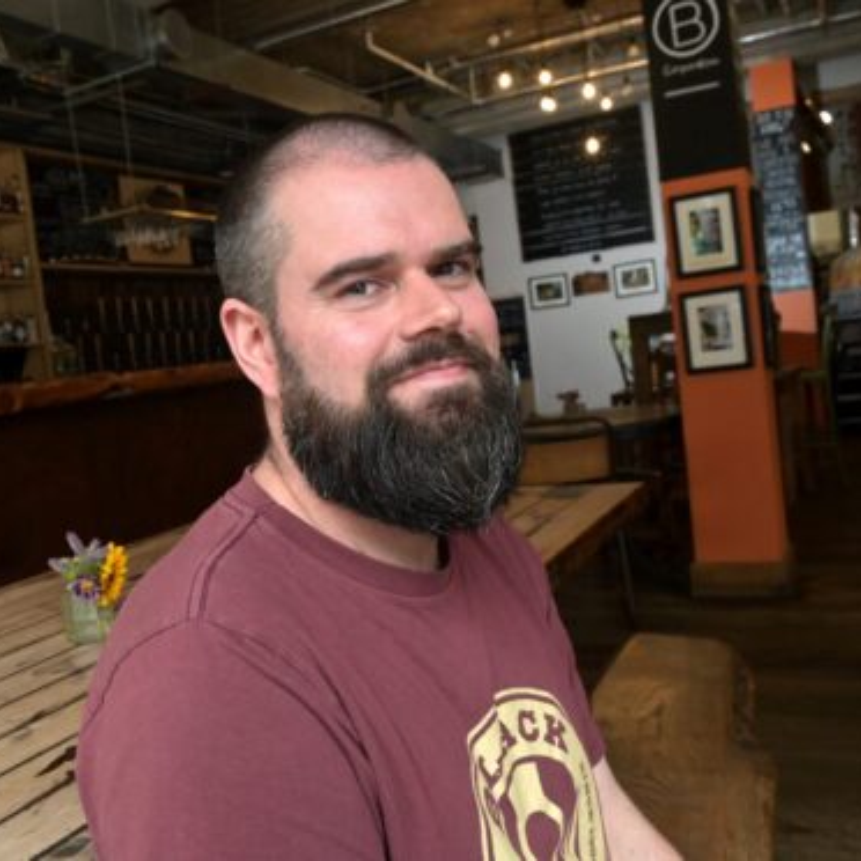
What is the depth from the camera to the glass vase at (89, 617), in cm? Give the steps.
Edges: (82, 594), (82, 644)
Physical size across the view ≈ 9.5 cm
Size in pixels = 644 - 594 = 50 px
Focal length ≈ 990 px
Depth = focal length × physical size / size in pixels = 990 × 9.5 / 50 = 188.1 cm
